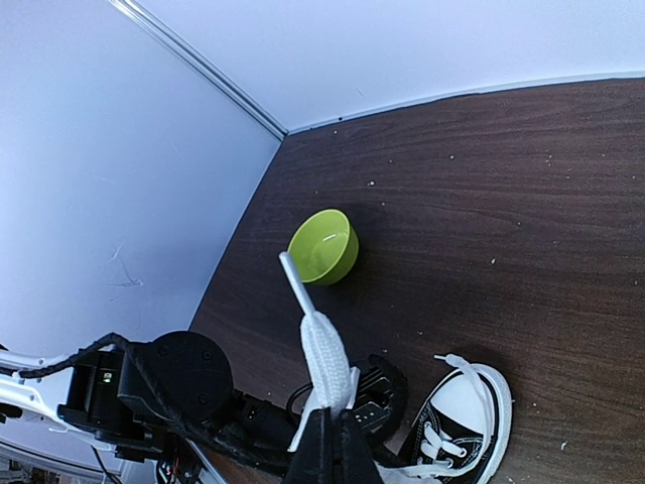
> Check: pixel (222, 167) nearer than 190 cm to camera?
A. No
B. Yes
B
> Estimate how far from the lens pixel (550, 367) is.
A. 25.2 cm
B. 54.4 cm
C. 117.2 cm
A
> Out of pixel (483, 105) and pixel (108, 241), which is closer in?
A. pixel (108, 241)
B. pixel (483, 105)
B
> Work out how far pixel (381, 406) is from the camera's viewpoint.
A. 8.7 cm
B. 18.0 cm
C. 37.2 cm
B
> Am I right that pixel (500, 164) is closer to the camera than pixel (494, 81), or not?
A. Yes
B. No
A
